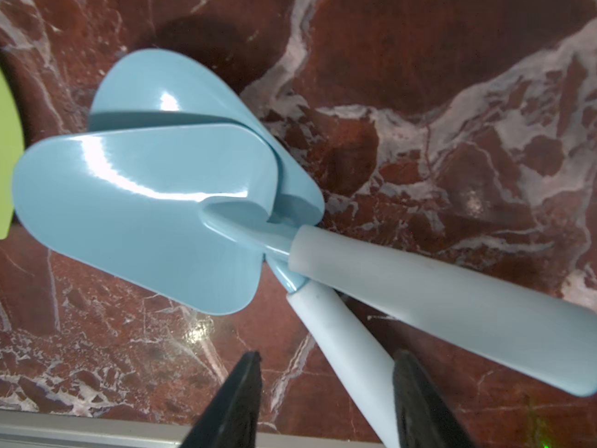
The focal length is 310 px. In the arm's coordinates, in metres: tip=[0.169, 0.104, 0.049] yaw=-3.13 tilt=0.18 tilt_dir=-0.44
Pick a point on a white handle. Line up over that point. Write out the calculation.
White handle: pixel (545, 336)
Where the gripper would land: (345, 268)
Offset right in the image ≈ 0.057 m
Offset up in the image ≈ 0.019 m (measured parallel to the ground, though from here the point appears below the landing spot)
Image right, in the arm's axes = (cos(yaw), sin(yaw)) = (cos(-3.13), sin(-3.13)) = (-1.000, -0.012)
Image up, in the arm's axes = (-sin(yaw), cos(yaw)) = (0.012, -1.000)
Move = offset right · image right + offset up · image up = 0.057 · (-1.000, -0.012) + 0.019 · (0.012, -1.000) = (-0.057, -0.020) m
New position = tip + move = (0.169, 0.104) + (-0.057, -0.020) = (0.112, 0.084) m
Distance to move = √((-0.057)² + (-0.020)²) = 0.060 m
Lined up to begin with (within 0.02 m)? 0.060 ≥ 0.02, so no
